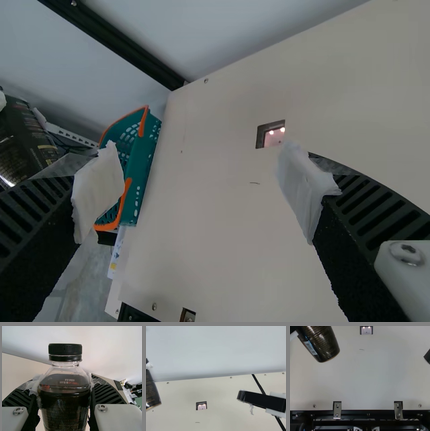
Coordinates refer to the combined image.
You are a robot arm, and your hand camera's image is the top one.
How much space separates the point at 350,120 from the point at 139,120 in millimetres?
666

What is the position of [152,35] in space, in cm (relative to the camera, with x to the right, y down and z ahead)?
(-16.1, -32.1, 67.4)

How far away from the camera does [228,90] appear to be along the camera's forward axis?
0.621 meters

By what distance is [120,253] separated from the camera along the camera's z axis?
2.402 feet

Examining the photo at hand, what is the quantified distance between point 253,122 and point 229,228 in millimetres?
214

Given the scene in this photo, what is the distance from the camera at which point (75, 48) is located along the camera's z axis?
29.92 inches

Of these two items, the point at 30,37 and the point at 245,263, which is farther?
the point at 30,37

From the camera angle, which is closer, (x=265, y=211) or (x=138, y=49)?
(x=265, y=211)

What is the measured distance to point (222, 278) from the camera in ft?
1.533

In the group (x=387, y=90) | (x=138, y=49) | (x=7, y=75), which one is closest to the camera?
(x=387, y=90)

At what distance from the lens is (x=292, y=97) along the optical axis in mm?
488

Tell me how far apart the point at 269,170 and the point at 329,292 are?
209mm

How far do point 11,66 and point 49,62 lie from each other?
0.181 m

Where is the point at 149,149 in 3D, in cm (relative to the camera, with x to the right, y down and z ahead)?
(-19.0, -3.1, 76.1)

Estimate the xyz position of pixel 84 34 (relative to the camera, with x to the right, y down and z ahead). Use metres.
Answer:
(-0.352, -0.339, 0.701)

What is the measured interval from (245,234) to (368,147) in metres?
0.242

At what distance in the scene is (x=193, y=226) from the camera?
0.560 m

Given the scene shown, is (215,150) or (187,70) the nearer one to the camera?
(215,150)

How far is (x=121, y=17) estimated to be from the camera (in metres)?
0.634

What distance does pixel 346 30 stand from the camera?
1.493 feet

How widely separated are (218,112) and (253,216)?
27.1 cm

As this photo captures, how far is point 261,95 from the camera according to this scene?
54.5 centimetres

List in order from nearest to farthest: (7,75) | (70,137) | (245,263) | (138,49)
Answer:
(245,263), (138,49), (7,75), (70,137)
